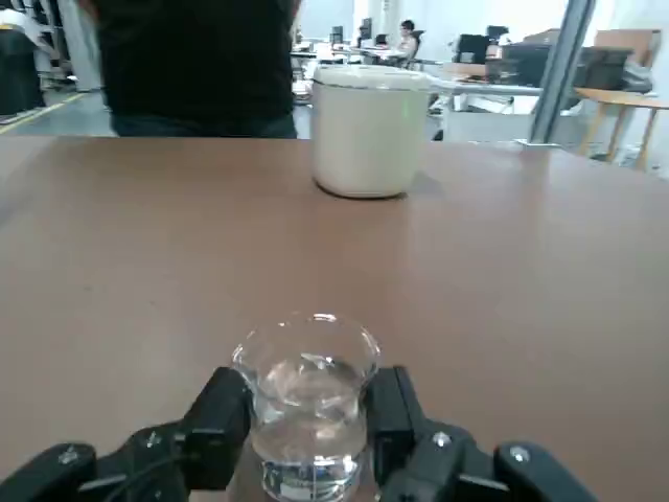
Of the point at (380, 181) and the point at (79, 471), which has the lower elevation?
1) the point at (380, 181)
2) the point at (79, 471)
1)
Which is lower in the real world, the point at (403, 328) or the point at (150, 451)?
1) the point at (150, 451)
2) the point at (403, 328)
2)
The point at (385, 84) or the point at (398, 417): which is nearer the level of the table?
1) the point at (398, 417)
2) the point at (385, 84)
1)
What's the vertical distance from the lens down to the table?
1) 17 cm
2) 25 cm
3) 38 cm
1)
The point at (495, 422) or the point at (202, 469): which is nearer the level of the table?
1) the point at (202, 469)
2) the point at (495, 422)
2)
